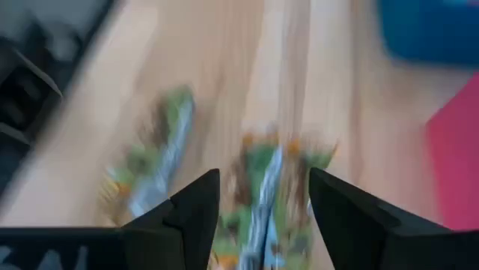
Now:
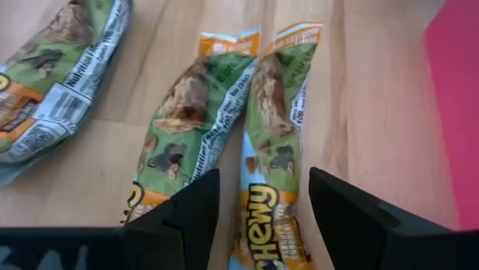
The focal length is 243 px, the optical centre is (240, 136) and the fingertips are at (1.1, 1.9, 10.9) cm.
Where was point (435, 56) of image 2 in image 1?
[436, 149]
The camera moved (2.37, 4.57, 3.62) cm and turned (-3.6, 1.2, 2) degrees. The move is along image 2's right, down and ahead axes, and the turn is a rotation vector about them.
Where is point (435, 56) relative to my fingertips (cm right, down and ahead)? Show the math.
Same point in image 1: (436, 149)
Lens distortion: small
Without the rotation = (436, 149) rotated by (3.6, -1.2, -2) degrees = (428, 127)
Disparity in y = 127 - 56 = 71 px
Pixels from centre = 127 - 136 = -9 px
Depth = (focal length · move down - pixels from centre · move ahead) / disparity = (243 · 4.57 - (-9) · 3.62) / 71 = (1110.51 - (-32.58)) / 71 = 1143.09 / 71 = 16.1 cm
Right of the camera ≈ 13.1 cm
Down from the camera ≈ -5.4 cm
Offset = (right, down, depth) - fingertips = (13.1, -5.4, 16.1) - (1.1, 1.9, 10.9) = (12.0, -7.3, 5.2) cm
Between the fingers? no
